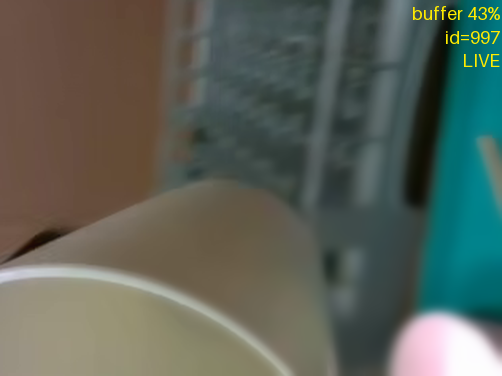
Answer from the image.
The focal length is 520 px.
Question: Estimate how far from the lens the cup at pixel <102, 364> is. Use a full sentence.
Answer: From the look of it, the cup at pixel <102, 364> is 11.8 centimeters from the camera.

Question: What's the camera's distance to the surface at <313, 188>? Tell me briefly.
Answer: The camera depth at the surface at <313, 188> is 36.7 centimeters.

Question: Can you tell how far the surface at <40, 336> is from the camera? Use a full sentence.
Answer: The camera is separated from the surface at <40, 336> by 10.5 centimeters.

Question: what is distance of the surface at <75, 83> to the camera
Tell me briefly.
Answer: The surface at <75, 83> sits 82.3 centimeters from the camera.

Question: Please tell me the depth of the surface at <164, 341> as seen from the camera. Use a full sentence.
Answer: From where the picture was taken, the surface at <164, 341> is about 12.8 centimeters away.

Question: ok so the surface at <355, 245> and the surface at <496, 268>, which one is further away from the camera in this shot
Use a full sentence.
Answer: As for the surface at <355, 245> and the surface at <496, 268>, the farther away is the surface at <355, 245>.

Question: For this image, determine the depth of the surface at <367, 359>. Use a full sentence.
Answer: The surface at <367, 359> has a depth from the camera of 41.7 centimeters.

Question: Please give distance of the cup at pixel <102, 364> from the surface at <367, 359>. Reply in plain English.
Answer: Straight-line distance, the cup at pixel <102, 364> to the surface at <367, 359>: 34.3 centimeters.

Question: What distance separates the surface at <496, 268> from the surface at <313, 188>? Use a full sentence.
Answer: The direct distance between the surface at <496, 268> and the surface at <313, 188> works out to 13.8 centimeters.

